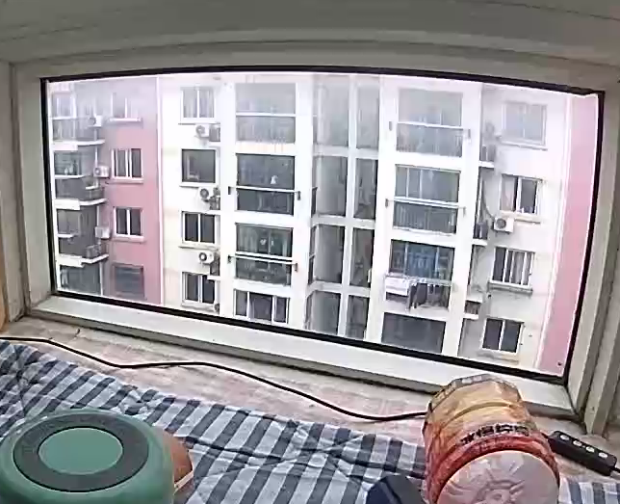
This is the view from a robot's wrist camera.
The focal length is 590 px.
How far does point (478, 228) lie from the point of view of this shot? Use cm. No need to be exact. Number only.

58

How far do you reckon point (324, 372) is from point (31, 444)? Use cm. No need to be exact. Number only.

42

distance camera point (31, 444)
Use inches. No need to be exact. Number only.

8

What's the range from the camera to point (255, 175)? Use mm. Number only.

639

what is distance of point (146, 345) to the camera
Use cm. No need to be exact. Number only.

66

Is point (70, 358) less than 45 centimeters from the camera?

No

